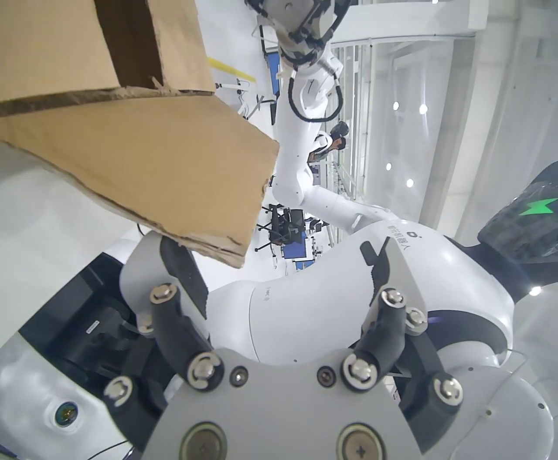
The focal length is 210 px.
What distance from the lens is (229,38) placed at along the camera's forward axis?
2792 mm

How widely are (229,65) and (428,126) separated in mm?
5933

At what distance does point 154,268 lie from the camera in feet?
0.266

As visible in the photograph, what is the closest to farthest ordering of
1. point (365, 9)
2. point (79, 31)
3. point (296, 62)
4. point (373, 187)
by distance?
point (79, 31), point (296, 62), point (365, 9), point (373, 187)

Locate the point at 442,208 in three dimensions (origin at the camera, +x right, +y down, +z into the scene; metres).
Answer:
(4.867, -0.671, 6.313)

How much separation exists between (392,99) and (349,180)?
8.468 ft

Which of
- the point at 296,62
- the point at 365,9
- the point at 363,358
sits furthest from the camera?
the point at 365,9

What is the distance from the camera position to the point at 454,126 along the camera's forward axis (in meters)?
5.441

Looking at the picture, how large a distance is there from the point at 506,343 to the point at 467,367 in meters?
0.097

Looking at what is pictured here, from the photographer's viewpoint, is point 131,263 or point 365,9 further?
point 365,9

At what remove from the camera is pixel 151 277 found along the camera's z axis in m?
0.080

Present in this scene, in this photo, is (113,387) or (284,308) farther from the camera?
(284,308)

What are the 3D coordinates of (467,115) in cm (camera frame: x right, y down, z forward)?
(456.7, -288.2, 489.7)

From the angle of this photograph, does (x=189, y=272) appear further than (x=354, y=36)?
No

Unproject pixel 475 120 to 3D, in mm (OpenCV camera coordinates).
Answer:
(4830, -2782, 4927)

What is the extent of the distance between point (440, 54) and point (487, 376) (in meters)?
7.363

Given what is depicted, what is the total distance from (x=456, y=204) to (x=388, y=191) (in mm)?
2039

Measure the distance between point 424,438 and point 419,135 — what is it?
779.8 cm

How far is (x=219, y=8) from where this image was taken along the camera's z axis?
2.443m

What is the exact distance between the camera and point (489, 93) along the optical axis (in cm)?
455.0

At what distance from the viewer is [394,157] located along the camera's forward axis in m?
6.646

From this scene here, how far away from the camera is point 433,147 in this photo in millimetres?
6223

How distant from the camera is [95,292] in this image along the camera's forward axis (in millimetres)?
573
